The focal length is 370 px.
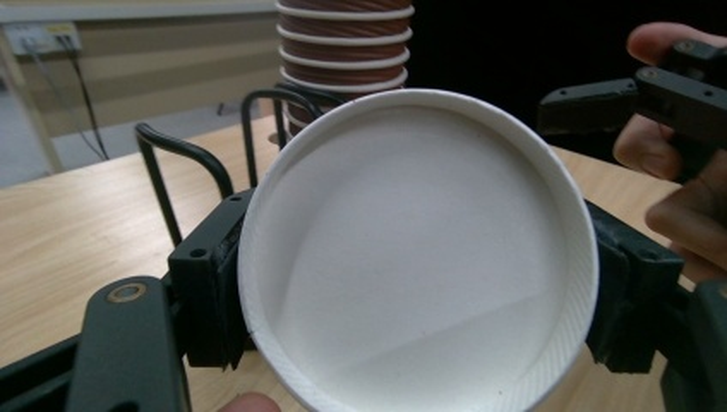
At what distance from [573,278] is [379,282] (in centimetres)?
4.2

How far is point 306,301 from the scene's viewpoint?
84 mm

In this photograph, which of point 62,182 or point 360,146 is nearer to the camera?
point 360,146

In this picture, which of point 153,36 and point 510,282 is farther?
point 153,36

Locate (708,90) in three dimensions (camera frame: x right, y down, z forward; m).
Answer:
(0.136, -0.046, 0.146)

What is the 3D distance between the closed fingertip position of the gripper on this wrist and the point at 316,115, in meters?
0.123

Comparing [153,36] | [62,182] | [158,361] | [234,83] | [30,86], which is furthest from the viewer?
[234,83]

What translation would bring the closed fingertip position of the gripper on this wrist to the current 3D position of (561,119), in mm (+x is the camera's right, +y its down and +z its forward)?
(87, -50, 68)

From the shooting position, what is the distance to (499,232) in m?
0.086

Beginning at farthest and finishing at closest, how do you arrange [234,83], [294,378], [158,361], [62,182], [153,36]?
1. [234,83]
2. [153,36]
3. [62,182]
4. [294,378]
5. [158,361]

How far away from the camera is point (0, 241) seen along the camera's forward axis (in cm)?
30.0

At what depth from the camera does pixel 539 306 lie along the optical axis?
0.081 meters

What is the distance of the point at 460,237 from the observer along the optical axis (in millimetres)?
86

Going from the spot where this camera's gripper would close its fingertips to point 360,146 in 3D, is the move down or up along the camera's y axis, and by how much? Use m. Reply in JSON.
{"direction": "up", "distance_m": 0.021}

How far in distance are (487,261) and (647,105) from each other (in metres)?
0.135

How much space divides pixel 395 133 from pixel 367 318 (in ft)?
0.141

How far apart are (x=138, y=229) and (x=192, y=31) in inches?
54.47

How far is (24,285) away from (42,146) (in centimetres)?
132.0

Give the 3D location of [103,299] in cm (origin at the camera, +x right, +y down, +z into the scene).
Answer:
(-4.7, 1.7, 6.7)

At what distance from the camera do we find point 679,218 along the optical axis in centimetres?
16.6

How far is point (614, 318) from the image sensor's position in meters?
0.075

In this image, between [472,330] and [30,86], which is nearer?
[472,330]

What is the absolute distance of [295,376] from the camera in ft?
0.249

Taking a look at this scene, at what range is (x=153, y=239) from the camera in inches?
12.16

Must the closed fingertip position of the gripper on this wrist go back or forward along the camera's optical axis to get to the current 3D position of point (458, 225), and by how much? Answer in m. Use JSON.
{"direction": "back", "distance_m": 0.027}

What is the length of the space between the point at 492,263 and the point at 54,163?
1671mm

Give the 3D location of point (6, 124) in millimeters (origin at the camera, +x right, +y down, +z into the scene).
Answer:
(-1994, -457, 2063)
